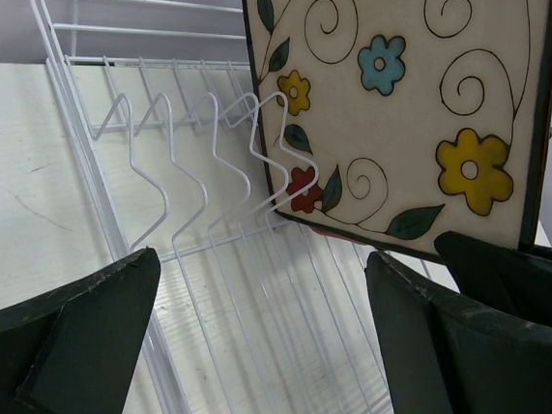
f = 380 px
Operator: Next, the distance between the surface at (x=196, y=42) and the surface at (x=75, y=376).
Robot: That's roughly 0.315 m.
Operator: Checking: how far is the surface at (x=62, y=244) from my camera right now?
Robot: Estimated at 0.252 m.
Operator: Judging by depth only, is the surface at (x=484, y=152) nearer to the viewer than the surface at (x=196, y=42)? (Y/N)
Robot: Y.
